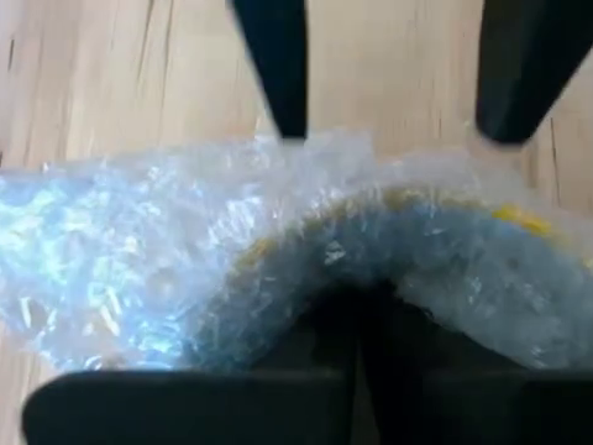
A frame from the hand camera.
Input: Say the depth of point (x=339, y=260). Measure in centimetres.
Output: 8.2 cm
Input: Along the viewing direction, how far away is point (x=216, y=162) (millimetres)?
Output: 177 mm
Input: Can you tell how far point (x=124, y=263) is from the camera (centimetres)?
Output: 16.9 cm
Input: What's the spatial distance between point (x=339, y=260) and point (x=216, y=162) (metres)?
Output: 0.110 m
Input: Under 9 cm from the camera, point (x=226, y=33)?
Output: no
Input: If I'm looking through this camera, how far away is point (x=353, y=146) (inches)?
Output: 6.8 in
